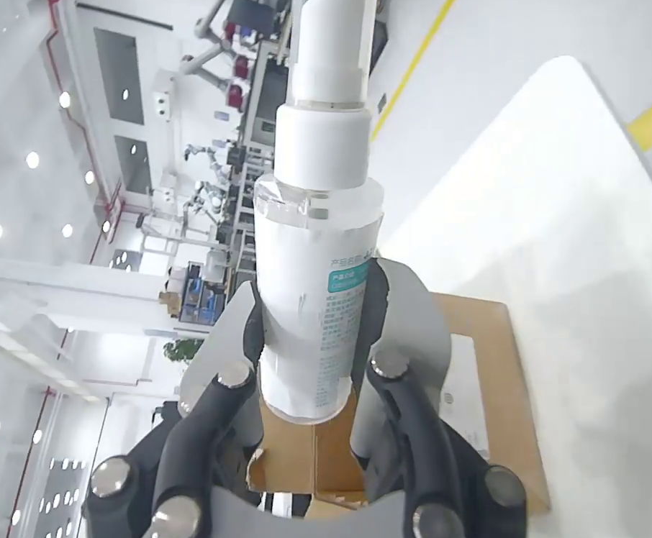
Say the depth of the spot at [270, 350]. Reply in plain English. In camera coordinates, the spot at [270, 350] has a depth of 0.120 m.
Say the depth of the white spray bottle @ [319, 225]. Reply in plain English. In camera coordinates, the white spray bottle @ [319, 225] has a depth of 0.089 m.
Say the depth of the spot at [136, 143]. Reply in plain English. In camera coordinates, the spot at [136, 143] has a depth of 6.752 m.
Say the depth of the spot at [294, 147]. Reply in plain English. In camera coordinates, the spot at [294, 147] has a depth of 0.085 m.
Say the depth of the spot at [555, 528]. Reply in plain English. In camera coordinates, the spot at [555, 528] has a depth of 0.320 m.
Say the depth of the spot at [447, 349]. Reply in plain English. In camera coordinates, the spot at [447, 349] has a depth of 0.090 m.
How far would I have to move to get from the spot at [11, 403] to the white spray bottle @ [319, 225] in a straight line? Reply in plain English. Taking depth into account, the spot at [11, 403] and the white spray bottle @ [319, 225] are 8.064 m apart.
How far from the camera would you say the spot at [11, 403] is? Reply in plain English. From the viewpoint of this photo, the spot at [11, 403] is 5.483 m away.
